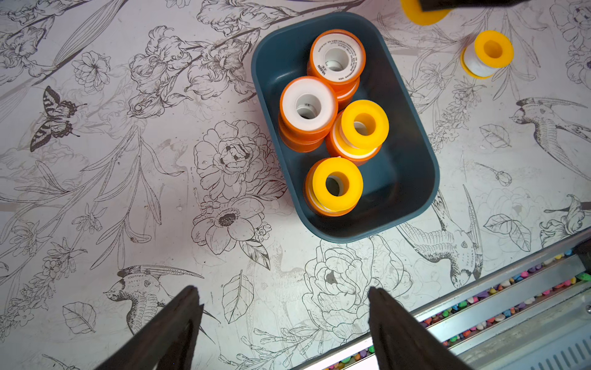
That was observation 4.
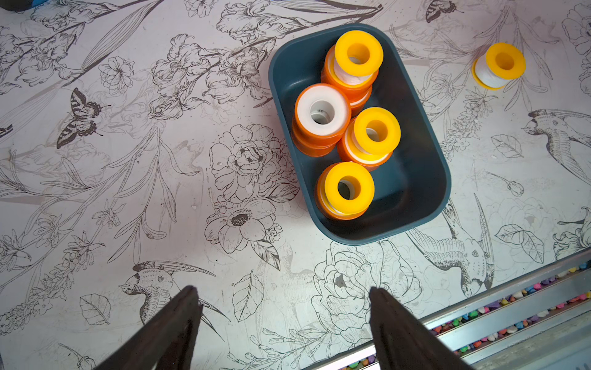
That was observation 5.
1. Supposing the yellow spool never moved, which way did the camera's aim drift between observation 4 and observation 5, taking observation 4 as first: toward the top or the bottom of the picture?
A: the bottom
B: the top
A
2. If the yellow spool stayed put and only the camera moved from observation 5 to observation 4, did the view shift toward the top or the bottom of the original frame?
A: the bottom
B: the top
B
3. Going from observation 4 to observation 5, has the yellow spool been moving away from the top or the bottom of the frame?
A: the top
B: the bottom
B
